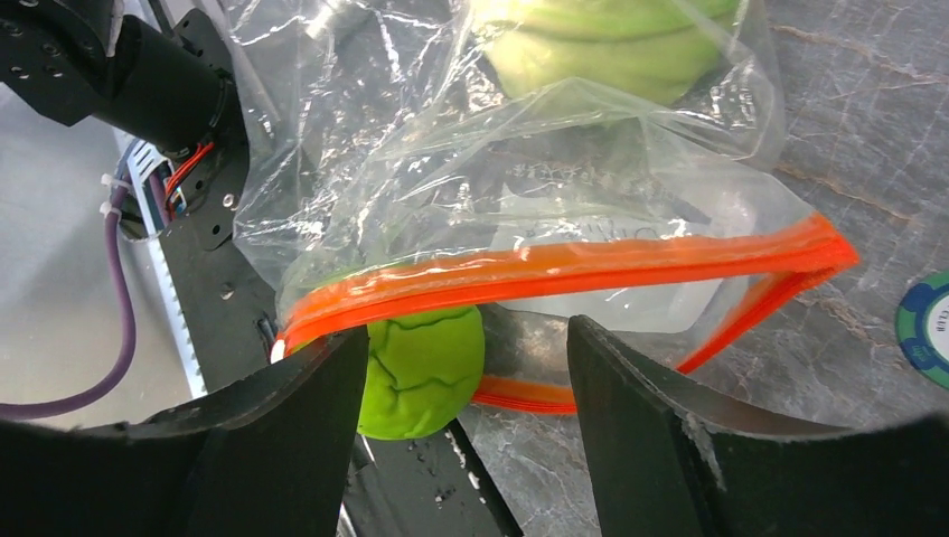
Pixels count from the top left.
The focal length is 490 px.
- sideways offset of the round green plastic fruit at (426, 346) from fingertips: left by 0.014 m
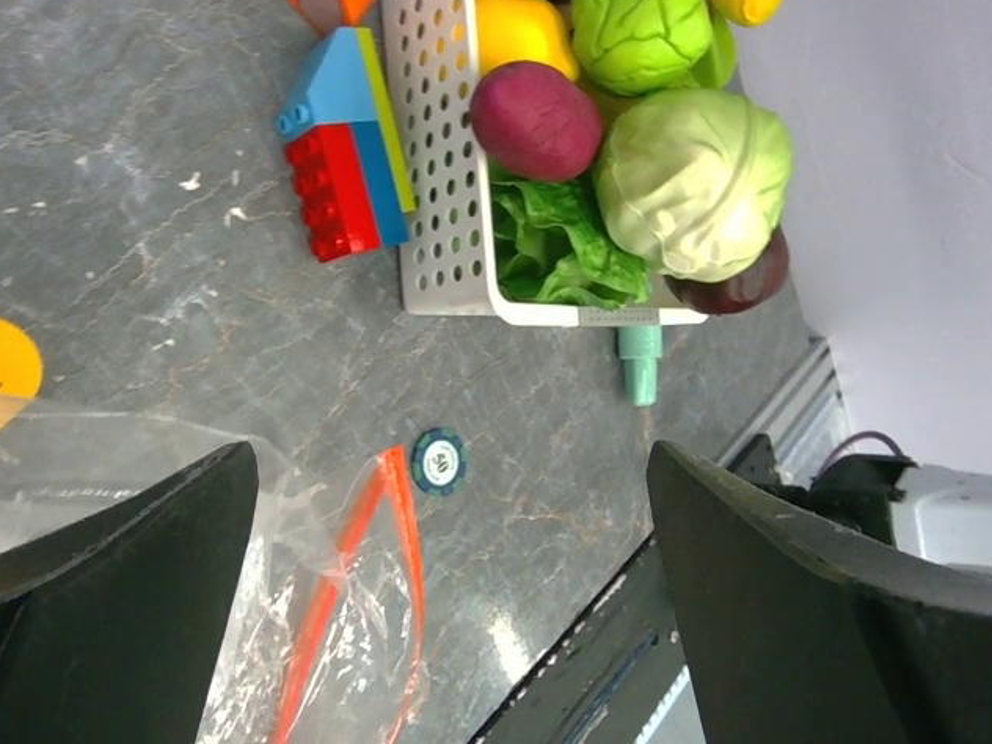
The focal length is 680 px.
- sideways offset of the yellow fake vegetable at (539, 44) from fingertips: right by 0.043 m
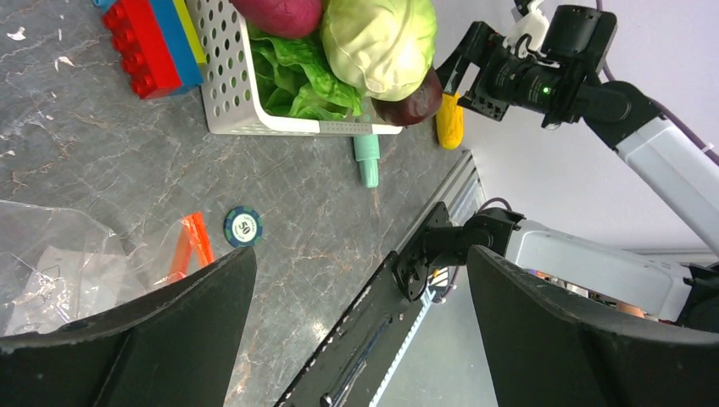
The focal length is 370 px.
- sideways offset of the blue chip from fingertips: left by 0.111 m
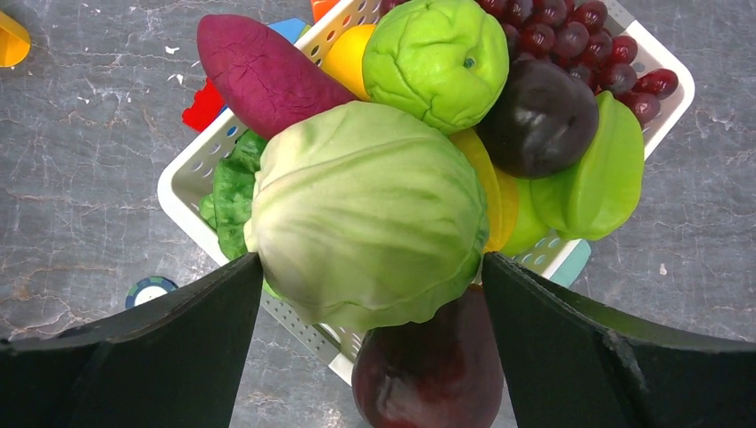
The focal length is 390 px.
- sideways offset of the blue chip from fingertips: left by 0.166 m
